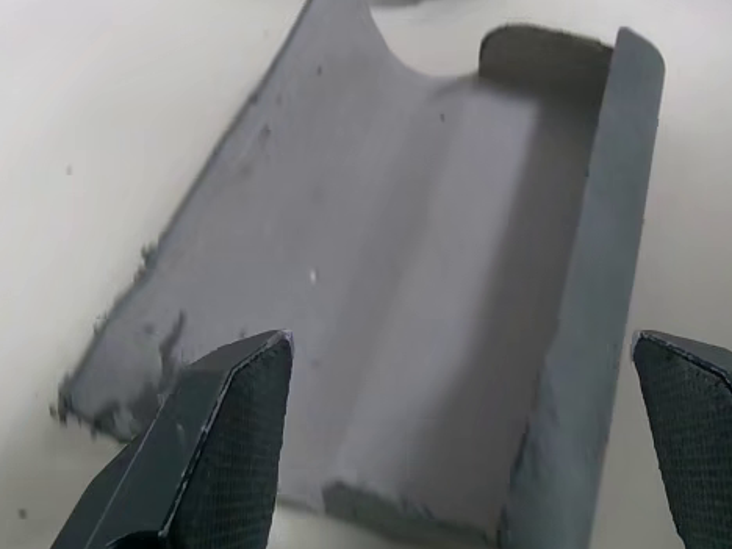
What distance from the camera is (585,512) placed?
0.117 metres

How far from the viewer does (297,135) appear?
0.173 m

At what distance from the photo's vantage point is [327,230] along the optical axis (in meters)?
0.178

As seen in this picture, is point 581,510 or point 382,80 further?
point 382,80

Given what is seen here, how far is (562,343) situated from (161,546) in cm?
9.9

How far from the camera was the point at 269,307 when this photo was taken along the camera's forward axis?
16.1cm

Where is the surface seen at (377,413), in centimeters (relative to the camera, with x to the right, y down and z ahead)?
(0.3, 3.5, 15.2)

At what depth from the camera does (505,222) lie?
0.585 ft

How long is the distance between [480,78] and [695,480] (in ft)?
0.534

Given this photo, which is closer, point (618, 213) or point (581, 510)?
point (581, 510)

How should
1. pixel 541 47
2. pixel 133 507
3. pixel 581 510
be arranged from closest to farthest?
1. pixel 133 507
2. pixel 581 510
3. pixel 541 47

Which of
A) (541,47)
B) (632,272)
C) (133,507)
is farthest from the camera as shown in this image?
(541,47)

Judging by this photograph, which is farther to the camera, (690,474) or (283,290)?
(283,290)

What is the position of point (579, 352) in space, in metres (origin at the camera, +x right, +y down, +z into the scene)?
(0.048, 0.018, 0.135)

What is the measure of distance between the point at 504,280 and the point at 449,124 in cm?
6.2

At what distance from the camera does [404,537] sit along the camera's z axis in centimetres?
13.5

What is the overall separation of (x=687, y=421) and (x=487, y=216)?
0.347 feet

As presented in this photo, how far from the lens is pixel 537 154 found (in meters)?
0.190

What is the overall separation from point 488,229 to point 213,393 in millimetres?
121

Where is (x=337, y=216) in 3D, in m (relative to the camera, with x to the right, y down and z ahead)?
(-0.008, -0.017, 0.182)

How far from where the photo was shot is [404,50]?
0.740 ft

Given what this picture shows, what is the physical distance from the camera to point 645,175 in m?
0.165

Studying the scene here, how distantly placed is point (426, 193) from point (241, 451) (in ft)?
0.410
